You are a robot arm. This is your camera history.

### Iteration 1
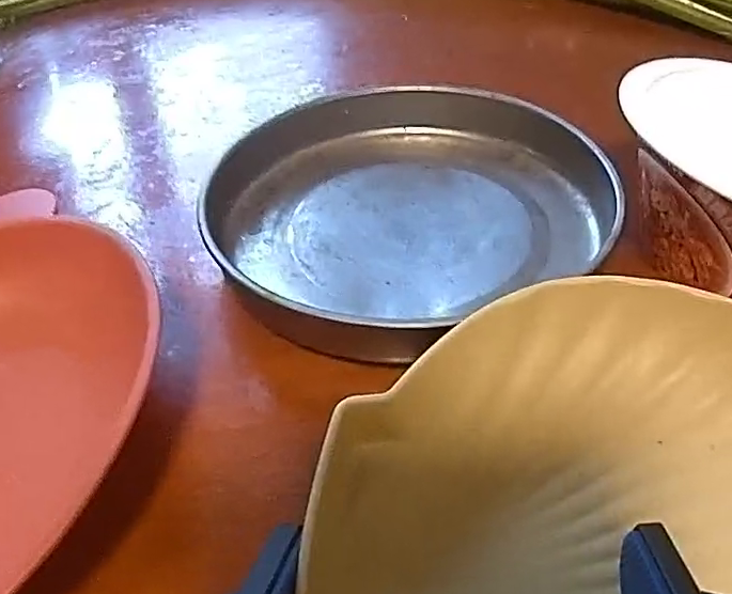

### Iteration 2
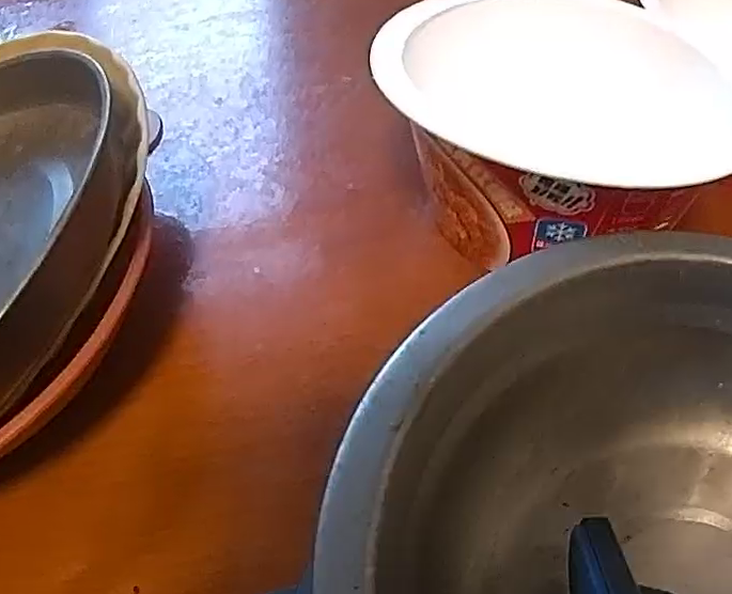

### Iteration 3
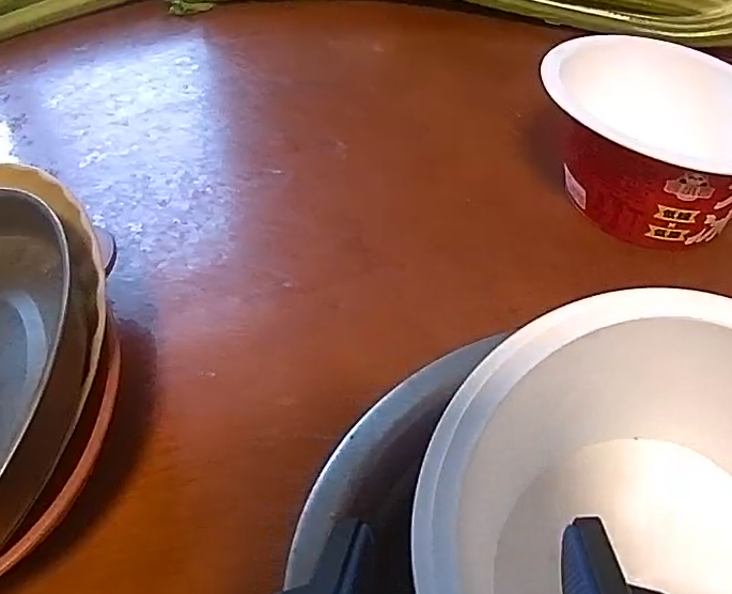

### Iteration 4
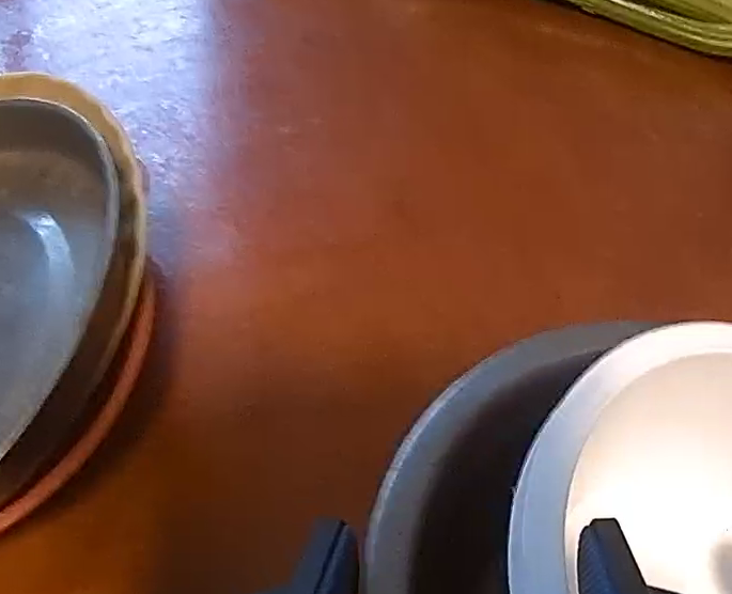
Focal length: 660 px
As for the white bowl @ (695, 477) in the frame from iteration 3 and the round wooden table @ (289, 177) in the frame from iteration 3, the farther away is the round wooden table.
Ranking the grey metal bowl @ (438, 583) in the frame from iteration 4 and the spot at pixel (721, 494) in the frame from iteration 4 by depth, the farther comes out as the spot at pixel (721, 494) in the frame from iteration 4.
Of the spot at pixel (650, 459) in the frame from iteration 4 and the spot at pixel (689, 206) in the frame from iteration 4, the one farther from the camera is the spot at pixel (689, 206) in the frame from iteration 4.
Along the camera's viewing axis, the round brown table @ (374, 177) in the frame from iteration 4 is 0.251 m out.
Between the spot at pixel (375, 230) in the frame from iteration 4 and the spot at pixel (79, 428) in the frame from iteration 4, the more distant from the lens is the spot at pixel (375, 230) in the frame from iteration 4.
